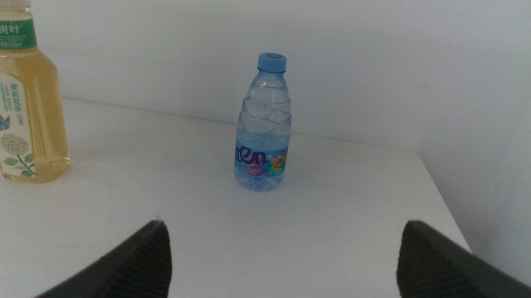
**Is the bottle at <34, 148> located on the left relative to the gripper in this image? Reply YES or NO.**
YES.

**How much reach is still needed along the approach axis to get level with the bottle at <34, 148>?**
28.1 centimeters.

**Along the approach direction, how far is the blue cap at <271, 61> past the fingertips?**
30.6 centimeters.

